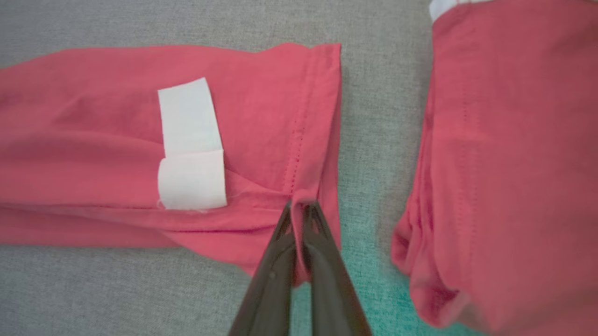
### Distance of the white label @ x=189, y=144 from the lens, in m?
0.122 m

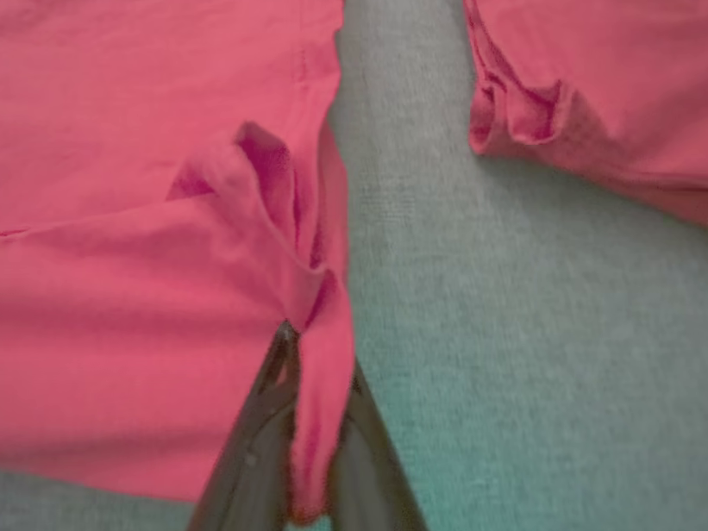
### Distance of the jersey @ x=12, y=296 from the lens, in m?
0.109 m

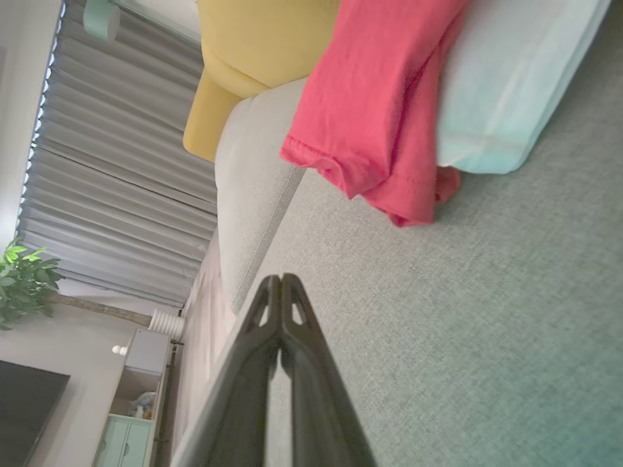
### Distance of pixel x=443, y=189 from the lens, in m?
0.165 m

